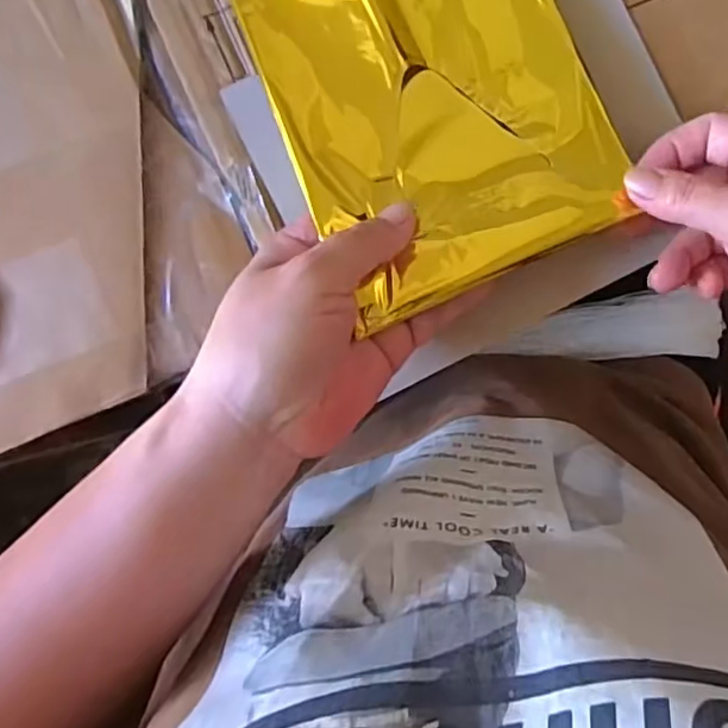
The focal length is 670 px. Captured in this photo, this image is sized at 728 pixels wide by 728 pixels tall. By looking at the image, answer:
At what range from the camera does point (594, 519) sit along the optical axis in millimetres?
297

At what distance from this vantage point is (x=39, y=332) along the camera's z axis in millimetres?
342

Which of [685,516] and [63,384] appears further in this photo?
[63,384]

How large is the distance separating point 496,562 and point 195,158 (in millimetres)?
225

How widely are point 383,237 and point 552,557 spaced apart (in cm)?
14.0

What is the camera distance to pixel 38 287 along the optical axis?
1.111ft

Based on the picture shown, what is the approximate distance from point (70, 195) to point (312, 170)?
12.0 cm

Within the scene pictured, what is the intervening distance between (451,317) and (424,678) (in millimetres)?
138

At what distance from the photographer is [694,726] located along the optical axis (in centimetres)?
18.4

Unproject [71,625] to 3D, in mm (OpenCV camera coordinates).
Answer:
(-95, 85, 267)

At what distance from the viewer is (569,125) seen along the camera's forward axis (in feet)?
0.91

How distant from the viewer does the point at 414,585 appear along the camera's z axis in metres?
0.26

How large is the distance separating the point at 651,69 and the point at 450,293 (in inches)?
5.84

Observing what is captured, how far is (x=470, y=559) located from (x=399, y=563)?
2.8 centimetres

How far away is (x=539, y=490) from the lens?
0.32m

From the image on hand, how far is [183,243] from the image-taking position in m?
0.33

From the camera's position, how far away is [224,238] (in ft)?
1.09

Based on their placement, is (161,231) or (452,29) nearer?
(452,29)

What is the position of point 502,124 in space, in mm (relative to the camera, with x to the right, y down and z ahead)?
(62, -107, 282)

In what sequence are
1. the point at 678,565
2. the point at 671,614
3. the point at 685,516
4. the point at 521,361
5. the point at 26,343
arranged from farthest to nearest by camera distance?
the point at 521,361
the point at 26,343
the point at 685,516
the point at 678,565
the point at 671,614

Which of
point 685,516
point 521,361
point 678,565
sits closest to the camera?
point 678,565

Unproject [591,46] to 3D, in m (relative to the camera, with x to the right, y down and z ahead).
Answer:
(0.108, -0.151, 0.289)

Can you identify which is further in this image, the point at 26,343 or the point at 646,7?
the point at 26,343
